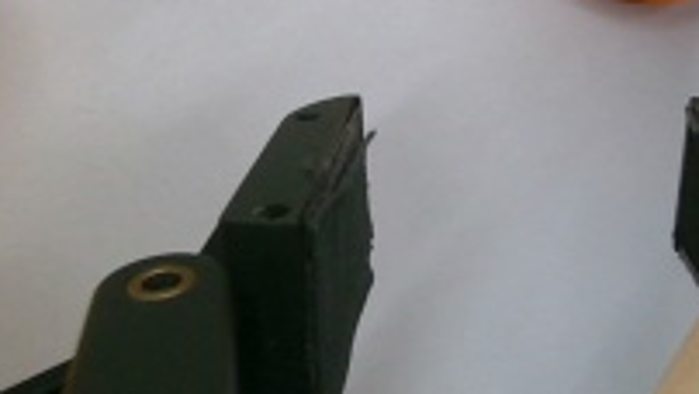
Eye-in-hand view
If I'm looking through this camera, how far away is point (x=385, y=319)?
16.5 cm
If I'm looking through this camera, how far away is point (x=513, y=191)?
18.2 cm
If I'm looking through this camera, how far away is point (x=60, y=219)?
16.4 cm
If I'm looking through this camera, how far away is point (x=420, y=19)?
20.0 cm
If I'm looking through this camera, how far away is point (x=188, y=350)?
6.9 cm
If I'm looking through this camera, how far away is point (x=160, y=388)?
6.5 cm
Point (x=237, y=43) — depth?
18.8 cm
